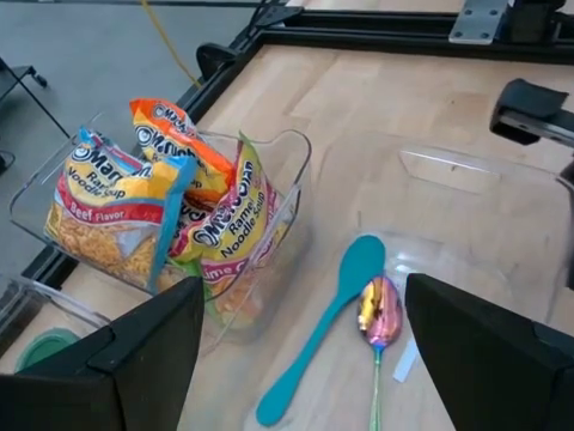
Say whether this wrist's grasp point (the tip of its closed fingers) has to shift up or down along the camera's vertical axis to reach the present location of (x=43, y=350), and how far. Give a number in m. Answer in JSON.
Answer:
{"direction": "down", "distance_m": 0.067}

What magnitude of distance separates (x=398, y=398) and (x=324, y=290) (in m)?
0.10

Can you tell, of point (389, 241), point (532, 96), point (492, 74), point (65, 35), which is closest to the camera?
point (532, 96)

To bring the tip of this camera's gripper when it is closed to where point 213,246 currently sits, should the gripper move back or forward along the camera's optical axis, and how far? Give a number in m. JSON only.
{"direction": "forward", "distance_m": 0.169}

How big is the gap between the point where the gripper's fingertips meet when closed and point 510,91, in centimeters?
21.4

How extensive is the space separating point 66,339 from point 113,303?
6.03 inches

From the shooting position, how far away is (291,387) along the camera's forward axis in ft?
1.00

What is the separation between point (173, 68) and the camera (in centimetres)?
242.1

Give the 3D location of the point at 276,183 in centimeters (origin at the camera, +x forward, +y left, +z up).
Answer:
(43.4, 1.2, 3.5)

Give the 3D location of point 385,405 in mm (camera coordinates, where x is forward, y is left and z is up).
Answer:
(287, -72, -140)

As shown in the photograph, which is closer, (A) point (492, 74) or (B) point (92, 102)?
(A) point (492, 74)

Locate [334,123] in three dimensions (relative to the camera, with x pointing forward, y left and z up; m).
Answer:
(0.486, -0.058, 0.114)

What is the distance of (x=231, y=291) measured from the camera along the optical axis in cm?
30.0

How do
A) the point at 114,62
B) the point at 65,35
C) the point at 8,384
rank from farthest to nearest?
the point at 65,35, the point at 114,62, the point at 8,384

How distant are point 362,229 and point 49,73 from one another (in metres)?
3.16

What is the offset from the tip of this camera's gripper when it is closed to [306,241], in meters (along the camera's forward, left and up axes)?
(0.277, -0.015, -0.005)

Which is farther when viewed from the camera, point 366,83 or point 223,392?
point 366,83

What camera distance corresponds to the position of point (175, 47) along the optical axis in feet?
8.54

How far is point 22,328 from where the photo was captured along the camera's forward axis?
0.38m

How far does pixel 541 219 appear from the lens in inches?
14.00

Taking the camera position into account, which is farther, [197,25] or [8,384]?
[197,25]

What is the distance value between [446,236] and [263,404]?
21.8 centimetres

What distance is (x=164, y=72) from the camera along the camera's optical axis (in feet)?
7.92

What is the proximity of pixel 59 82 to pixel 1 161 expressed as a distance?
794mm

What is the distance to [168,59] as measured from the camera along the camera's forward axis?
2517 mm

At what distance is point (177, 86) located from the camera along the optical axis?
2.28 m

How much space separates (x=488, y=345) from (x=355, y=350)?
0.26 metres
